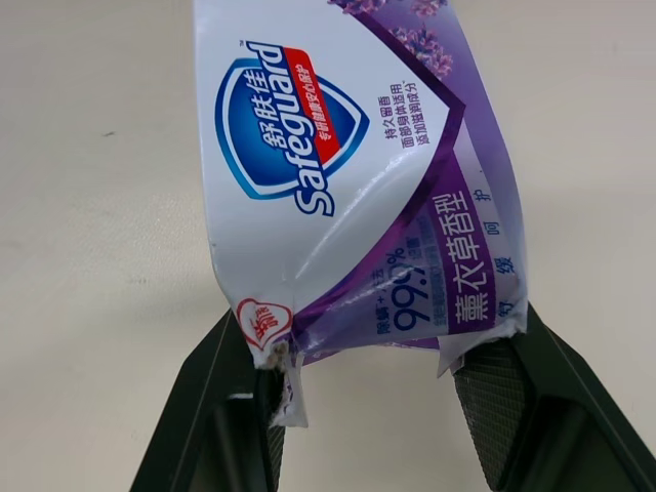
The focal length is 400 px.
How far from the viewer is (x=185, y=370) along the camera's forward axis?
0.065 metres

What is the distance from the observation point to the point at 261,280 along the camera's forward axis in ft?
0.213

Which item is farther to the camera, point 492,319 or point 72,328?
point 72,328

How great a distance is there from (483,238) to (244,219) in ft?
0.131

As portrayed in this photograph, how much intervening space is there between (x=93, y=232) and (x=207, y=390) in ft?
0.224

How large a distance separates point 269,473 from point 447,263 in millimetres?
48

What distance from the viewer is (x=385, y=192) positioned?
0.232 ft

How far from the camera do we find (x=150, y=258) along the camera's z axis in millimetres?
107

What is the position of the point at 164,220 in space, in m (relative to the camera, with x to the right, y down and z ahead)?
(-0.045, -0.007, 0.109)

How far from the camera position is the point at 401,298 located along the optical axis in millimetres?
63

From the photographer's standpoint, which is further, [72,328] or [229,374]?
[72,328]

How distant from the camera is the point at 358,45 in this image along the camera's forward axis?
9.1 centimetres

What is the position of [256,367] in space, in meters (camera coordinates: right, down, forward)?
(-0.012, 0.019, 0.064)

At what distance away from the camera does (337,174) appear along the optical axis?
7.3cm

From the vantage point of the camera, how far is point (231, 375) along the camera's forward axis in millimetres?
63

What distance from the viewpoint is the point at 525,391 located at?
6.1 cm

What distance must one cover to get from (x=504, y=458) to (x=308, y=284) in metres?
0.046

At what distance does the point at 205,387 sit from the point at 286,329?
15 mm

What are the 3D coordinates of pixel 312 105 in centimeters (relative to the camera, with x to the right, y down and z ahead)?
(-0.4, -2.9, 8.1)

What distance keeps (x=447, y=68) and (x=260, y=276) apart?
0.063 meters

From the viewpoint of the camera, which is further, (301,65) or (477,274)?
(301,65)
